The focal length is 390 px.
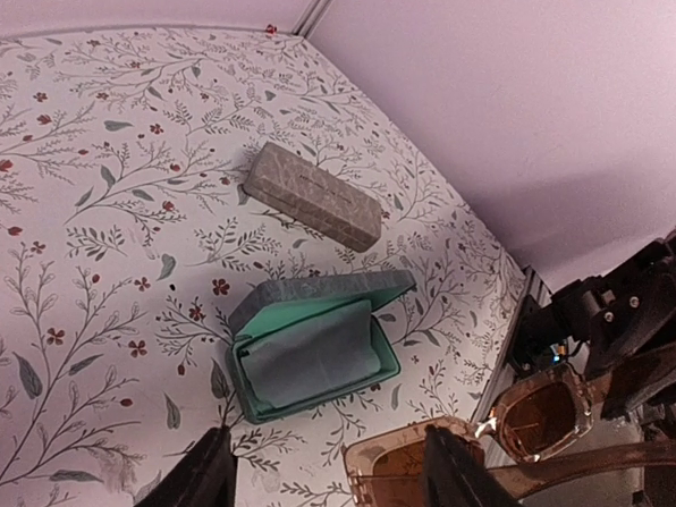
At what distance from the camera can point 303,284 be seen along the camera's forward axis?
0.851ft

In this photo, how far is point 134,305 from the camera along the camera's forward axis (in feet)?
0.870

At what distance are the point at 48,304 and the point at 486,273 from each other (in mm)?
591

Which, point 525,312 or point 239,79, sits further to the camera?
point 525,312

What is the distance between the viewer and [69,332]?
8.80 inches

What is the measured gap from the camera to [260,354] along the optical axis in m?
0.298

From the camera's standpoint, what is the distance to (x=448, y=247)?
57.7 centimetres

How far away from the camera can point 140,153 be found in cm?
34.7

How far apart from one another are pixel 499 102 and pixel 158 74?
0.588m

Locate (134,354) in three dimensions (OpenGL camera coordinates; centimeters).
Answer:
(-14.6, -7.3, -24.5)

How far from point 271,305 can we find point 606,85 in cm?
67.7

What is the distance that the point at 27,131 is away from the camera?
277mm

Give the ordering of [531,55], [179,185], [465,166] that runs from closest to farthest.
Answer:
1. [179,185]
2. [531,55]
3. [465,166]

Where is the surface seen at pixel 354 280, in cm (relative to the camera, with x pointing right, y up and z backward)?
(1.2, -2.1, -29.2)

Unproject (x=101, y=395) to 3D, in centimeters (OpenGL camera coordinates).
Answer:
(-15.9, -9.6, -21.5)

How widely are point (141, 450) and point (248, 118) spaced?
1.347 ft

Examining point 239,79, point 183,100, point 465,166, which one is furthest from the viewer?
point 465,166

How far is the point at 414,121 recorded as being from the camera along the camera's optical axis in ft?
2.505

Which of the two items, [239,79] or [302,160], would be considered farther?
[239,79]

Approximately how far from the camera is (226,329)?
0.301 meters

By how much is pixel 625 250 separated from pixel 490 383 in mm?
425

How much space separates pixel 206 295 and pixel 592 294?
492mm

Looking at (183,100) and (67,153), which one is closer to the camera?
(67,153)
